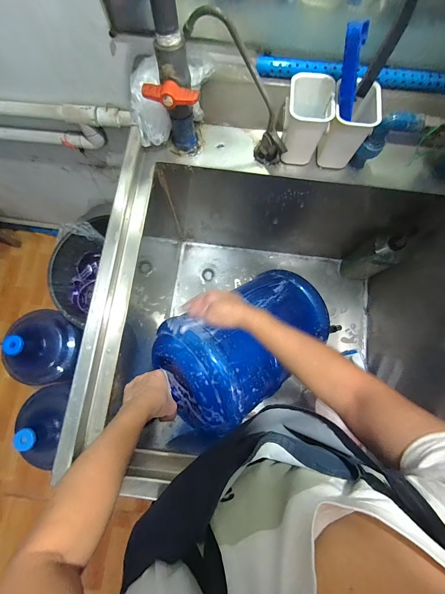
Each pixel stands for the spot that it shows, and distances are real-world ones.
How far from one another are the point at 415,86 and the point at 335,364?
1.671 feet

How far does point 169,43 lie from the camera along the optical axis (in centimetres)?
39.0

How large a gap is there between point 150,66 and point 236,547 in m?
0.643

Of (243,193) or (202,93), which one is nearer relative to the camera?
(202,93)

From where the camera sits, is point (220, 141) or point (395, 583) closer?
point (395, 583)

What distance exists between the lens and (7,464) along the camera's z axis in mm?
1241

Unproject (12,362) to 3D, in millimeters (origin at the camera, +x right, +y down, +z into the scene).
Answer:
(-692, 214, 910)

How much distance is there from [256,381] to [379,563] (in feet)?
1.118

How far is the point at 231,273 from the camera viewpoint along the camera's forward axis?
90.2 cm

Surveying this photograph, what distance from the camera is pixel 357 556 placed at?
0.187 meters

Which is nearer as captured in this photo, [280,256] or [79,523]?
[79,523]

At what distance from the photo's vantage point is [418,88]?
1.603 ft

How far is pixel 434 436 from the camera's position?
0.265 m

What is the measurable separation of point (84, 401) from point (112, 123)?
61.6cm

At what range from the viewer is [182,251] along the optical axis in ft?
2.966

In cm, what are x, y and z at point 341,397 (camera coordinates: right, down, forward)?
(16.6, 14.0, 38.6)

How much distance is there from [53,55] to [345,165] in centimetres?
63.9

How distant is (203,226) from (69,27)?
1.558 feet

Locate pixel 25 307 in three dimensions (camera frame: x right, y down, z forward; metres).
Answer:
(-1.016, 0.053, 1.426)

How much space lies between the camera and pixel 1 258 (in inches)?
54.62

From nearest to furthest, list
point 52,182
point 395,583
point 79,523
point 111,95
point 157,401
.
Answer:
point 395,583 → point 79,523 → point 157,401 → point 111,95 → point 52,182

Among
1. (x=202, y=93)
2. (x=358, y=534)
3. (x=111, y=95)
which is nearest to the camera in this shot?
(x=358, y=534)

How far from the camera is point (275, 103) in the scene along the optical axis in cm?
51.5
